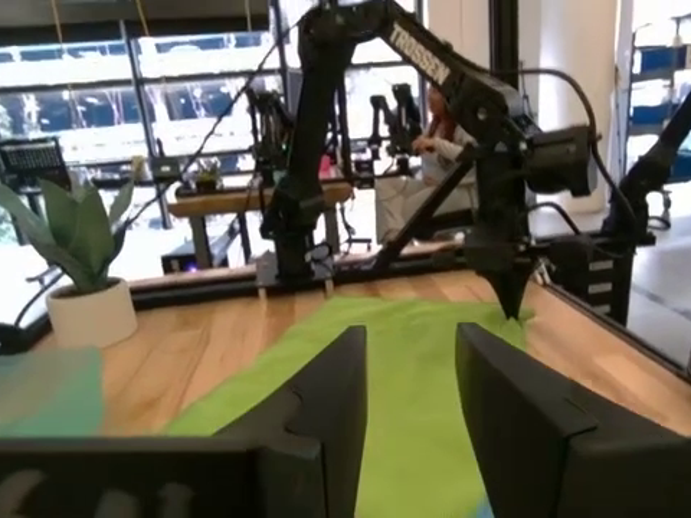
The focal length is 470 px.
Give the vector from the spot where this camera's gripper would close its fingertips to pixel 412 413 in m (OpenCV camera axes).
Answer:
(0.045, 0.119, 0.305)

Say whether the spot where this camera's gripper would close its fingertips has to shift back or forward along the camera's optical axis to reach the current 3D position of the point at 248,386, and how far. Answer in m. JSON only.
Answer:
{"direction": "forward", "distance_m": 0.380}

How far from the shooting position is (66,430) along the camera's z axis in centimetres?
39.7

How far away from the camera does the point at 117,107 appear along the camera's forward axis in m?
3.759

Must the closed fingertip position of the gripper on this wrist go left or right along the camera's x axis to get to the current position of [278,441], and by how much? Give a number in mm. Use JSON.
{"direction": "left", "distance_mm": 23}

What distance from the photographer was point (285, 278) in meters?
0.770

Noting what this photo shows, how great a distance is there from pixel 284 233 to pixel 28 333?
38.1cm

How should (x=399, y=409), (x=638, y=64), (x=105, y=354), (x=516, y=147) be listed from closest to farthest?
(x=399, y=409), (x=516, y=147), (x=105, y=354), (x=638, y=64)

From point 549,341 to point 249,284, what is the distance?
18.28 inches

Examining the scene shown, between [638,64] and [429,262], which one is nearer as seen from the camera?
[429,262]

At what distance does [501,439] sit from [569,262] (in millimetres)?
785

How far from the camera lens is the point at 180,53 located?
370.5cm

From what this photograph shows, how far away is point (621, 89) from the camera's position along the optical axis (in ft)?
12.049

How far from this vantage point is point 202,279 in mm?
817

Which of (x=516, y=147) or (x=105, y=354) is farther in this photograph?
(x=105, y=354)

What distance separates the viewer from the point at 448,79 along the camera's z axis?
533 mm

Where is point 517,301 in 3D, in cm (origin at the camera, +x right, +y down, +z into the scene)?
(19.8, 4.9, 52.6)

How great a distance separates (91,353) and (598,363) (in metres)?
0.502

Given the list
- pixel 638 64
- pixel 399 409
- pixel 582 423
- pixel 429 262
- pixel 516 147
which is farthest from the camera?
pixel 638 64

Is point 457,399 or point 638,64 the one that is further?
point 638,64

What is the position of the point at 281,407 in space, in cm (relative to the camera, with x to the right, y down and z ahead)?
(-0.9, 2.1, 6.7)

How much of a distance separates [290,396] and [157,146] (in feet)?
13.641

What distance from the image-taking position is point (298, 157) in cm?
71.4

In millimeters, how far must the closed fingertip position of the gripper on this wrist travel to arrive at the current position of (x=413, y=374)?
385

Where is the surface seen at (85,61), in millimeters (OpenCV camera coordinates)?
(-2009, -1532, 3681)

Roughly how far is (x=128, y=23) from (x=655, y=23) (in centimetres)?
415.5

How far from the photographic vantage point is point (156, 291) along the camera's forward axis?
781 millimetres
